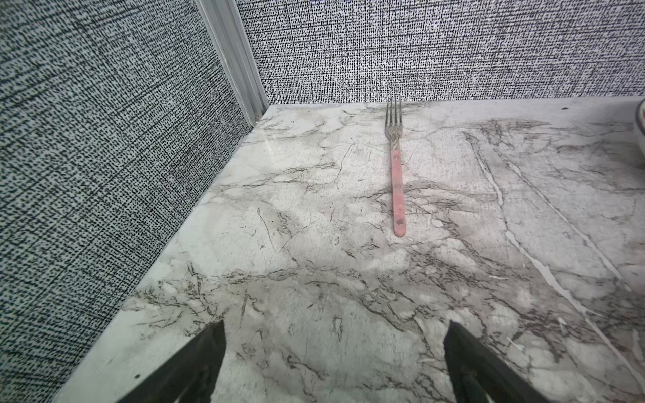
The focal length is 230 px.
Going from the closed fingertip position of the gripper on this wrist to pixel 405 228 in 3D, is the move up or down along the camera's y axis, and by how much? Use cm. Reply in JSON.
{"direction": "up", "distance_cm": 3.0}

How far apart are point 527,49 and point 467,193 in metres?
0.252

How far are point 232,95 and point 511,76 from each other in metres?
0.464

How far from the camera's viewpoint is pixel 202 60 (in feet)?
1.162

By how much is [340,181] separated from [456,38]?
0.272 m

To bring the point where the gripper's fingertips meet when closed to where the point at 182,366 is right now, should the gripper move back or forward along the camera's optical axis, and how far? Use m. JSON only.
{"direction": "back", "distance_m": 0.026}

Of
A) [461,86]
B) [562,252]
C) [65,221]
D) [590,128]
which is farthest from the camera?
[461,86]

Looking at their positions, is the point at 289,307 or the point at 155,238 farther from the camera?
the point at 155,238

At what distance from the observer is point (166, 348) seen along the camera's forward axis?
185mm

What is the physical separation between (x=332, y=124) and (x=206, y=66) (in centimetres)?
22.1

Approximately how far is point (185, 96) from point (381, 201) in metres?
0.320

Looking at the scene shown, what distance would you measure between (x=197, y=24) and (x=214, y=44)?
0.034m

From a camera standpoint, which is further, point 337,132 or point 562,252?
point 337,132

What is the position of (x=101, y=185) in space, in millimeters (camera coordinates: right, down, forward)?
(-249, -21, 246)

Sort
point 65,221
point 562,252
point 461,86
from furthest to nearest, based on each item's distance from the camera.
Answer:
1. point 461,86
2. point 65,221
3. point 562,252

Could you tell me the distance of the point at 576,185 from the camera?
0.226 metres

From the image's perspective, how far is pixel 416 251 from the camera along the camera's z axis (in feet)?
0.680

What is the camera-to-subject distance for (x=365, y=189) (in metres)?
0.263

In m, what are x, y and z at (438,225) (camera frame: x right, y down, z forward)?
(0.106, 0.018, 0.220)

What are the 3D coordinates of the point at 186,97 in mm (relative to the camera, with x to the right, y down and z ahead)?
(-214, -151, 335)

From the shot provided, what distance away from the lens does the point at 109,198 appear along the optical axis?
253mm

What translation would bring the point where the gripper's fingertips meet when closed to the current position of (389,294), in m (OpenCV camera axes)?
(0.049, 0.018, 0.092)

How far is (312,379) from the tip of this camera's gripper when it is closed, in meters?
0.091

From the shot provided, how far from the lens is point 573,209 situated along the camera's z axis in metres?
0.211

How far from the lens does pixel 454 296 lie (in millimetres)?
180

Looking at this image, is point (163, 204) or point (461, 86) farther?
point (461, 86)

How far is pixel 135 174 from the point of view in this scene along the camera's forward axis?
27.7 centimetres
